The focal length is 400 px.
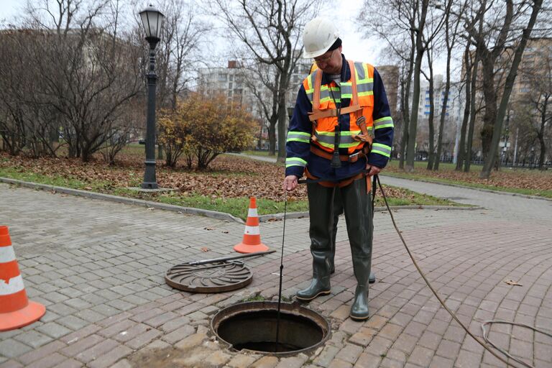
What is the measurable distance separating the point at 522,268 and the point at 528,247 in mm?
1544

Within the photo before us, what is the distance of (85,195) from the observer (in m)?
9.00

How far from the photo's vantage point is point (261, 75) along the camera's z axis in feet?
135

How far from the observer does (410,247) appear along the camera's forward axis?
5785 millimetres

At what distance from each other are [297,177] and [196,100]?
14.3 meters

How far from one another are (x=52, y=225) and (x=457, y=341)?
5.61m

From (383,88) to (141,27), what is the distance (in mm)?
21451

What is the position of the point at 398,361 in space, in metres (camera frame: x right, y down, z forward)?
(0.80, 1.16, 2.58)

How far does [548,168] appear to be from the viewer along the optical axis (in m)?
49.2

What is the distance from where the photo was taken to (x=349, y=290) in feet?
12.6

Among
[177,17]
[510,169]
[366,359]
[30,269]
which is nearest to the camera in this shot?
[366,359]

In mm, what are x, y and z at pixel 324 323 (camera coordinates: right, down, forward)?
(383, 1099, 3137)

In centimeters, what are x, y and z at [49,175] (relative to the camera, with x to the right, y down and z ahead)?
(-675, -25, 1184)

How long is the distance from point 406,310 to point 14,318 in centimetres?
306

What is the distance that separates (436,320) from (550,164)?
7230 cm

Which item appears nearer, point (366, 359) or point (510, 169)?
point (366, 359)

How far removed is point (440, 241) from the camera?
629 centimetres

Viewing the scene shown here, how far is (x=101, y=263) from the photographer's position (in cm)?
431

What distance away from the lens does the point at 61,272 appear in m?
3.98

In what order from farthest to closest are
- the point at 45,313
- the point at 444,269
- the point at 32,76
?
1. the point at 32,76
2. the point at 444,269
3. the point at 45,313

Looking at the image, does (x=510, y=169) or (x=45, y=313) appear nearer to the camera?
(x=45, y=313)

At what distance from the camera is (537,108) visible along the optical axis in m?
39.1
